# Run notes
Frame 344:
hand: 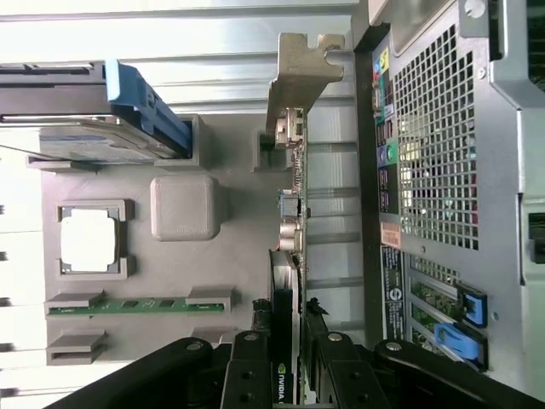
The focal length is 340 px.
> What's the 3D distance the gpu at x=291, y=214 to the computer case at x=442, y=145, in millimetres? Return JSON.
{"estimate_mm": 99}
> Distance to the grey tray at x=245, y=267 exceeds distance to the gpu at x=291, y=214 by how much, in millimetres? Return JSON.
{"estimate_mm": 144}
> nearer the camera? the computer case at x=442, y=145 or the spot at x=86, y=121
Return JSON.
{"estimate": "spot at x=86, y=121"}
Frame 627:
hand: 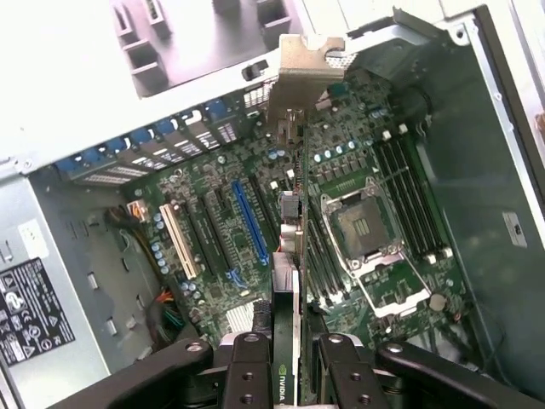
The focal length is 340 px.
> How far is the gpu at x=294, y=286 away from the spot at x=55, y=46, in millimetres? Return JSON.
{"estimate_mm": 427}
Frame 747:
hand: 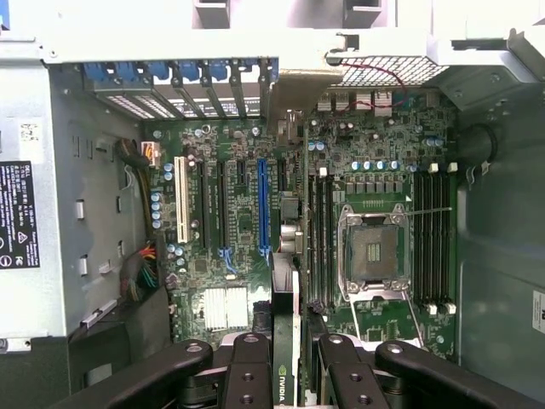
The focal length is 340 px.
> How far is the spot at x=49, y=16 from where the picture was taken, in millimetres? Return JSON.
{"estimate_mm": 220}
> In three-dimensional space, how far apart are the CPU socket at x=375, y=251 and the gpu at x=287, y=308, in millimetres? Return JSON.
{"estimate_mm": 253}
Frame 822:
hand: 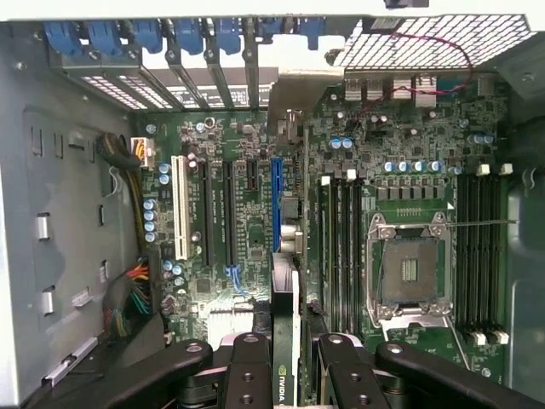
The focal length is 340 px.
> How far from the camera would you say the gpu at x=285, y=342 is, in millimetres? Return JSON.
{"estimate_mm": 124}
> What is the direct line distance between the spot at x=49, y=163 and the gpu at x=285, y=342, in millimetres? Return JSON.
{"estimate_mm": 151}
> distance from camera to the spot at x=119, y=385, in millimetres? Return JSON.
{"estimate_mm": 79}
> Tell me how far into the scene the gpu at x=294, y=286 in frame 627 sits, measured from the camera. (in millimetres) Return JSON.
{"estimate_mm": 131}
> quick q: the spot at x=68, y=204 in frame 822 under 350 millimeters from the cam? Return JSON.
{"estimate": true}
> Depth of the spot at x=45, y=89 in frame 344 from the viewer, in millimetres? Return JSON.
{"estimate_mm": 133}
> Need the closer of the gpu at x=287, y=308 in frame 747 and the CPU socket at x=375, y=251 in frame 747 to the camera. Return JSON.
{"estimate": "gpu"}
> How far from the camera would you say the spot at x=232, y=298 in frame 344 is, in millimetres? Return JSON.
{"estimate_mm": 291}
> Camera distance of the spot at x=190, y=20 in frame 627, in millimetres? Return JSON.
{"estimate_mm": 388}
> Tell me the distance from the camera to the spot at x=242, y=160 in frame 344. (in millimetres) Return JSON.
{"estimate_mm": 289}
